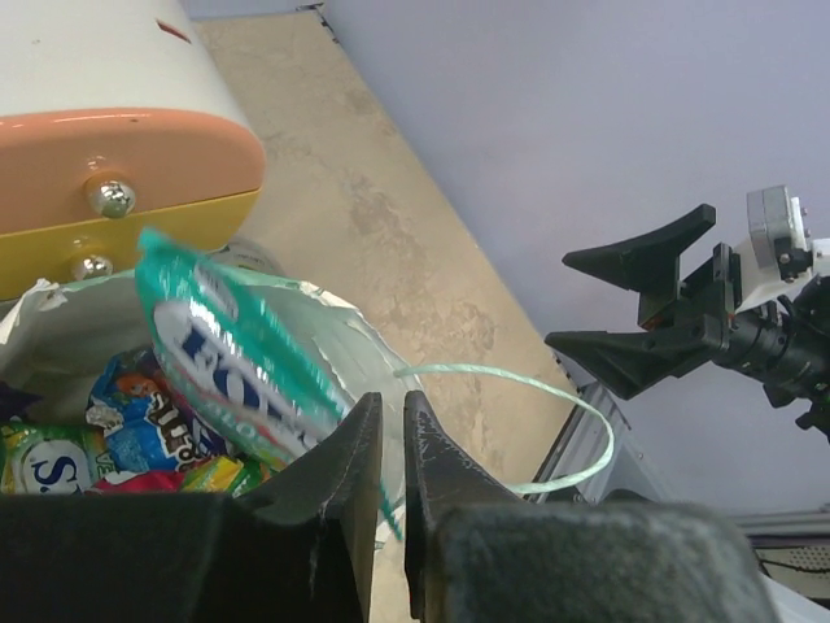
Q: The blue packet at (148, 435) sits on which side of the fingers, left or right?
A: left
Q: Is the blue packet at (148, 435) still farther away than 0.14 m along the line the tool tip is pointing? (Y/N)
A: N
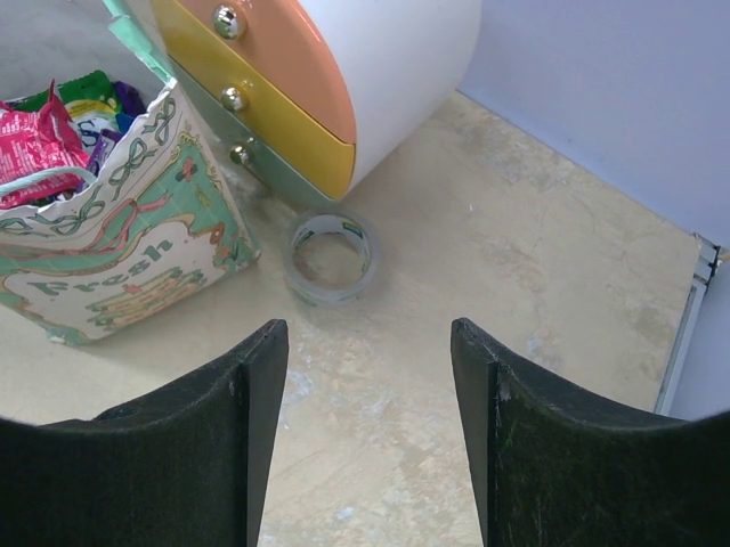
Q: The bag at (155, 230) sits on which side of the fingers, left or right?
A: left
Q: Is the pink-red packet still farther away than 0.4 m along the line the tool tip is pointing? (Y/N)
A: N
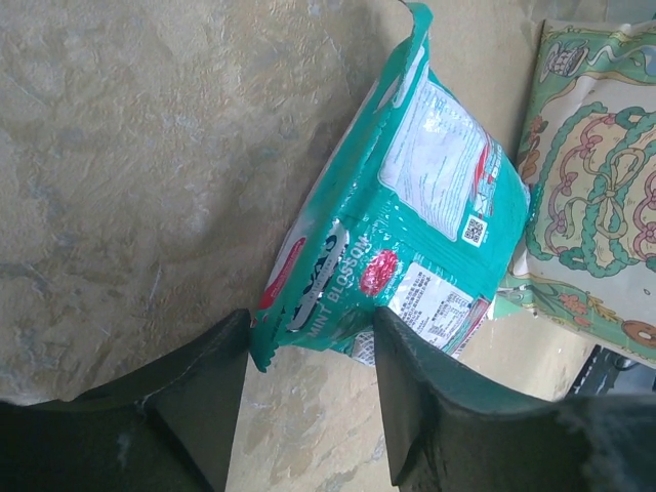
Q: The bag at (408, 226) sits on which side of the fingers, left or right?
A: right
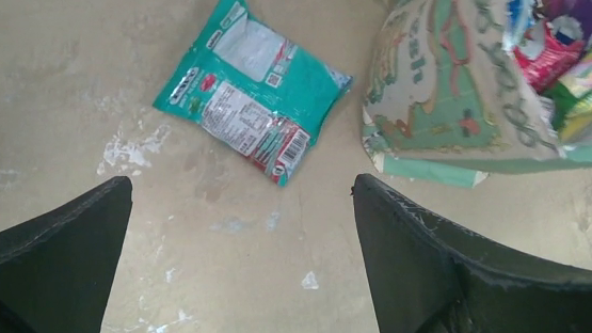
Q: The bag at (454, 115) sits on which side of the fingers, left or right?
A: right
